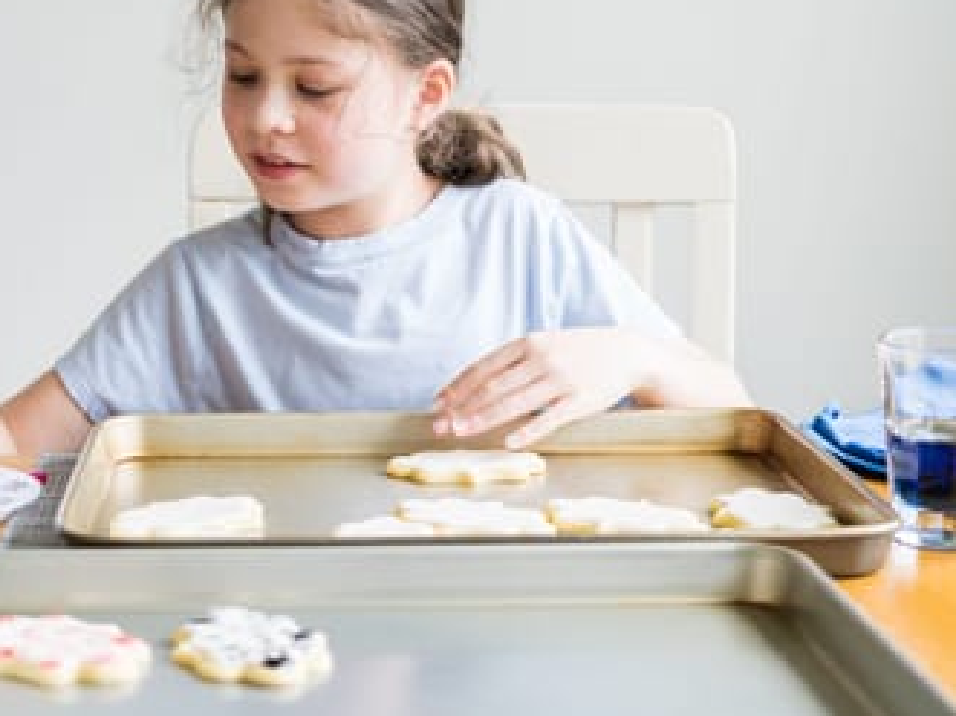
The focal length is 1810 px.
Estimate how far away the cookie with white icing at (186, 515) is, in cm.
101.8
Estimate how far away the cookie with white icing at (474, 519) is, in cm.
102.8
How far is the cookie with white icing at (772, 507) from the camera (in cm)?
103.6
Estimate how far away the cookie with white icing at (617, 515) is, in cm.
101.7
